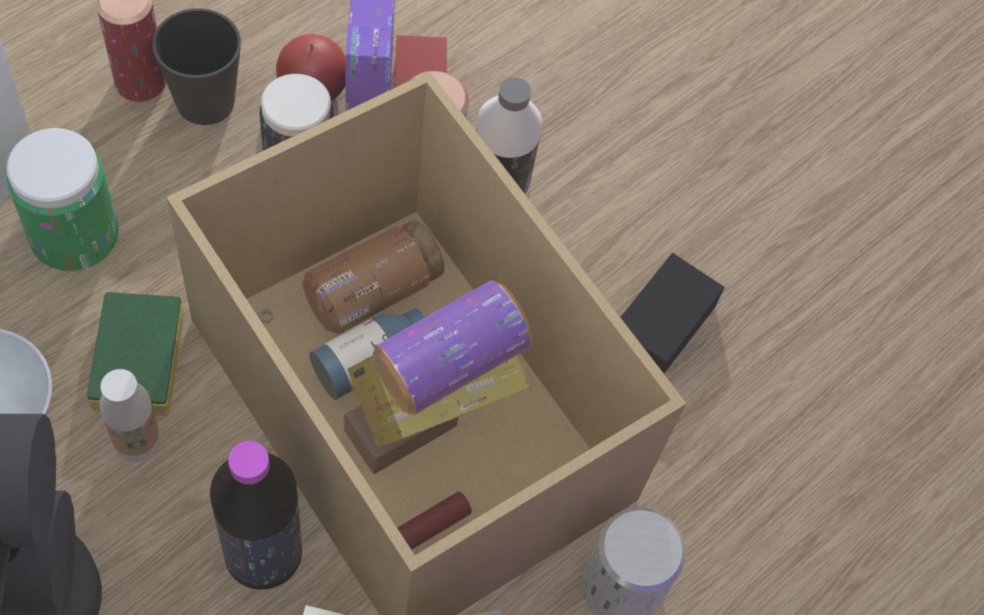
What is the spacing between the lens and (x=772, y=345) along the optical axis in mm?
1434

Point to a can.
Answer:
[633,563]

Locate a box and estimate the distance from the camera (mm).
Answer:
[671, 309], 1393 mm

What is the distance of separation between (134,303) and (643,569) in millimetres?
537

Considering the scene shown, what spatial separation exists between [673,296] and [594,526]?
240 millimetres

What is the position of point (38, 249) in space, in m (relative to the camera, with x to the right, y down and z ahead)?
(-0.432, -0.055, 1.375)

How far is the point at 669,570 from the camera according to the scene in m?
1.199

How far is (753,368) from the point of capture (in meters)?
1.420

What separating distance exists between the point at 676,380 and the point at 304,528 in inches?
15.21

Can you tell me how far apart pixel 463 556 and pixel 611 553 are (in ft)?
0.478

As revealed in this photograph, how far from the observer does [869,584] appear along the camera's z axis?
1325 millimetres

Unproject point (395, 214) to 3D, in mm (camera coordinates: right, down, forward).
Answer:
(-97, -94, 1445)

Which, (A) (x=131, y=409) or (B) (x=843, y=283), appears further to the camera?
(B) (x=843, y=283)

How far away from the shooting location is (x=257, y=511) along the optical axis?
1126 millimetres

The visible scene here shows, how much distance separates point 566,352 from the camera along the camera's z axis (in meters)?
1.297

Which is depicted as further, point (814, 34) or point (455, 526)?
point (814, 34)

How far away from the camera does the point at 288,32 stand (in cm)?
156.4

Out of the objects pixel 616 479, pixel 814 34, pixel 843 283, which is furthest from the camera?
pixel 814 34

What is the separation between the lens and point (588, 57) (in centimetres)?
158.5
